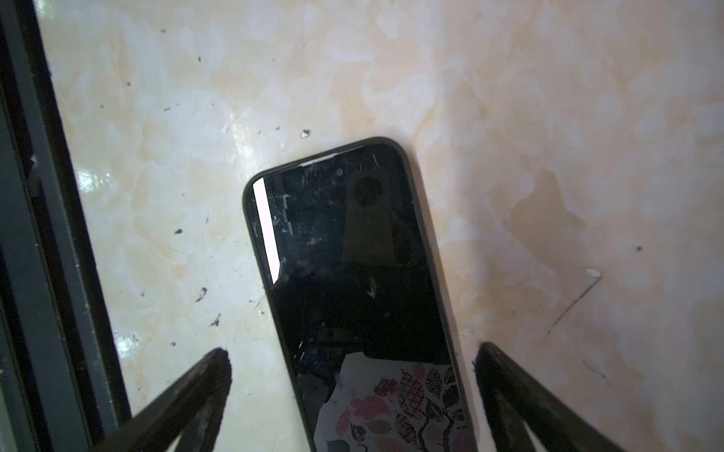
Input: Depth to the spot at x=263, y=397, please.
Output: ~127 millimeters
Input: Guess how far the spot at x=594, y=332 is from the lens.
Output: ~116 millimeters
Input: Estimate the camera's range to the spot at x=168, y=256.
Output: ~126 millimeters
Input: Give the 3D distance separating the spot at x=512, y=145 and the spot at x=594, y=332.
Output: ~89 millimeters
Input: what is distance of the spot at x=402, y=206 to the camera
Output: ~107 millimeters
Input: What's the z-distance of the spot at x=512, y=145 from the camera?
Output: ~114 millimeters
